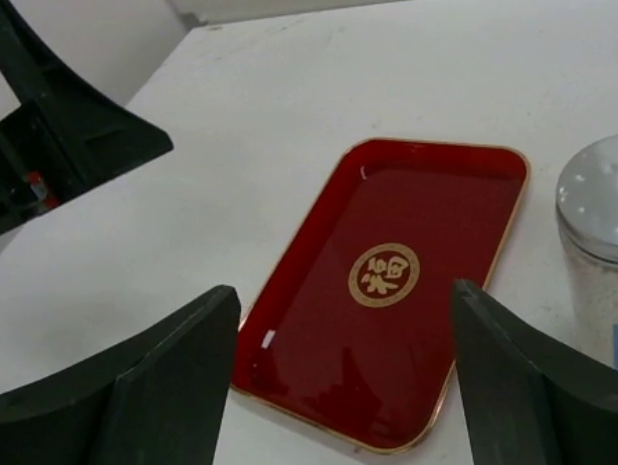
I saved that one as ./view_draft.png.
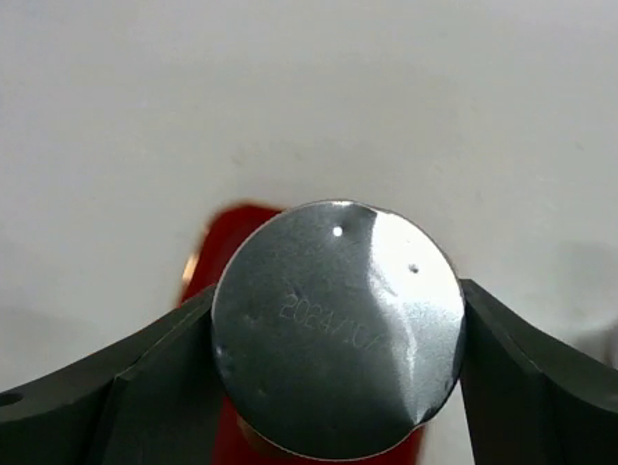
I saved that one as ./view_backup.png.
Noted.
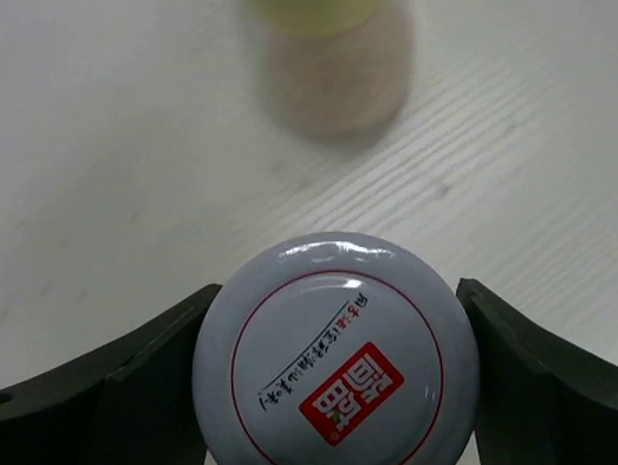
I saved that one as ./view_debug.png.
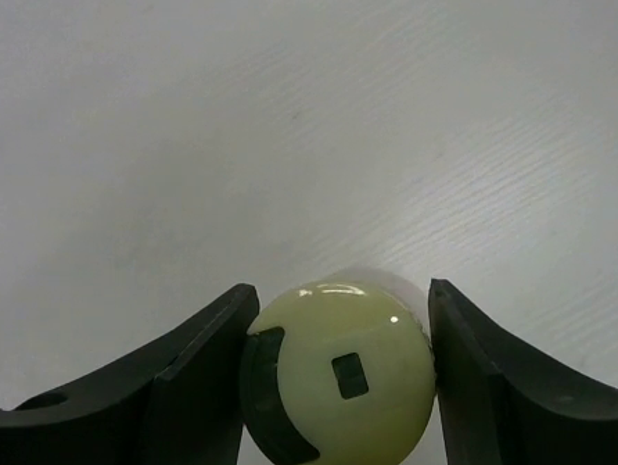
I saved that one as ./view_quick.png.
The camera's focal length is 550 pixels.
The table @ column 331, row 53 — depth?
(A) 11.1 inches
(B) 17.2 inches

A

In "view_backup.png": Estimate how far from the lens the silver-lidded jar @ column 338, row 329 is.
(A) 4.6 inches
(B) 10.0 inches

A

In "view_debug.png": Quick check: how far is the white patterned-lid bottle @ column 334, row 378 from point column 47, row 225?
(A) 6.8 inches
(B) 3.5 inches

A

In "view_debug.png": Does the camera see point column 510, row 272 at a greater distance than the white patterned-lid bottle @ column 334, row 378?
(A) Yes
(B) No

A

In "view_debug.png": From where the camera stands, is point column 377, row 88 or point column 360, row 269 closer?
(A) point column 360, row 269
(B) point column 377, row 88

A

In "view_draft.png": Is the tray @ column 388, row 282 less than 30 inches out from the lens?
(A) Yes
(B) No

A

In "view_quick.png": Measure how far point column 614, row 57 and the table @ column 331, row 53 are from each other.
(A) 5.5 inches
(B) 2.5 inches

A

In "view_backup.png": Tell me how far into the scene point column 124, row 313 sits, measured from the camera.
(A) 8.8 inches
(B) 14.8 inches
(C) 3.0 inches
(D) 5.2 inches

B

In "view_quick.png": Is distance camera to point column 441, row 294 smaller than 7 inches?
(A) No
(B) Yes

B

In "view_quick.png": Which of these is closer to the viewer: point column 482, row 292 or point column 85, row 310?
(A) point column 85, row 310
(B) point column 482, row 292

B

